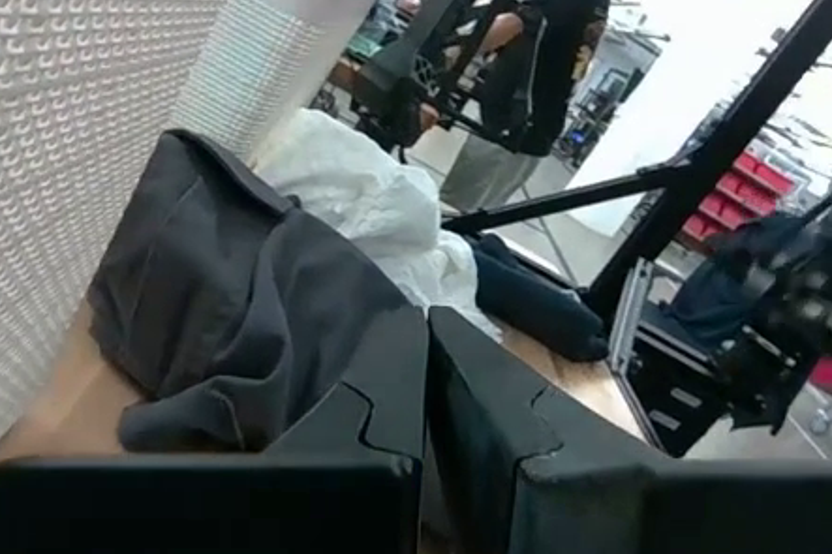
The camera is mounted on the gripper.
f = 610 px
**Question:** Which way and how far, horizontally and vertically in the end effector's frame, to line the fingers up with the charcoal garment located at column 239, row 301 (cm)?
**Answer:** left: 7.7 cm and down: 7.9 cm

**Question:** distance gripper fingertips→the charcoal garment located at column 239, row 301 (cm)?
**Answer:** approximately 20.5 cm

